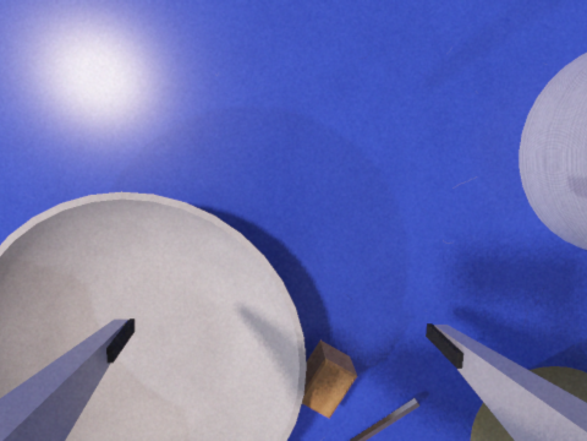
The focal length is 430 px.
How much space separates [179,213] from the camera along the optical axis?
185 mm

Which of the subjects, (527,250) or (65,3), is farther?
(527,250)

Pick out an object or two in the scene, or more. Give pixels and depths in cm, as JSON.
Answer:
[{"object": "block", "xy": [327, 379], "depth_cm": 20.5}, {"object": "bowl", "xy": [181, 303], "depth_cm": 21.5}]

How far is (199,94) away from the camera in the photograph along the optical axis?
0.205 metres

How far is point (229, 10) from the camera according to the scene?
0.201 meters

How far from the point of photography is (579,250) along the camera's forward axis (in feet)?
0.740

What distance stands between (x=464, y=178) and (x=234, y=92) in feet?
0.397

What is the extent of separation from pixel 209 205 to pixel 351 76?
0.094 metres

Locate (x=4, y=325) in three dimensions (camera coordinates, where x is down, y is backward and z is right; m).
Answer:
(0.050, -0.194, -0.139)

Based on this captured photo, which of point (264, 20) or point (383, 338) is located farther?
point (383, 338)

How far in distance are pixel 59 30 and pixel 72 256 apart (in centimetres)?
11.0

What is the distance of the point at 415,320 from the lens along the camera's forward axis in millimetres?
227

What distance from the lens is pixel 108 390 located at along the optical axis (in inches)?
8.65

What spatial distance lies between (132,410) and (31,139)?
0.151 metres

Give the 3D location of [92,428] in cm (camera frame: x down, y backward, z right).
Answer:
(10.8, -21.4, -10.5)

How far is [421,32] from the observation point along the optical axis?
0.207 m

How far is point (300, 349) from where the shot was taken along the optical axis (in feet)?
0.616
